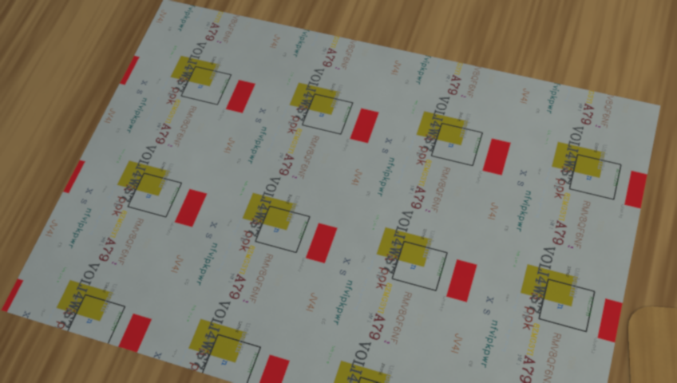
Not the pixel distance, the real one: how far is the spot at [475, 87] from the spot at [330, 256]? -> 5 inches
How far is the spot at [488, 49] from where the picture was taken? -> 20 inches
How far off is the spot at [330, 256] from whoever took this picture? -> 18 inches
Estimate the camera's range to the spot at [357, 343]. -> 17 inches
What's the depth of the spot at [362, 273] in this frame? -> 17 inches
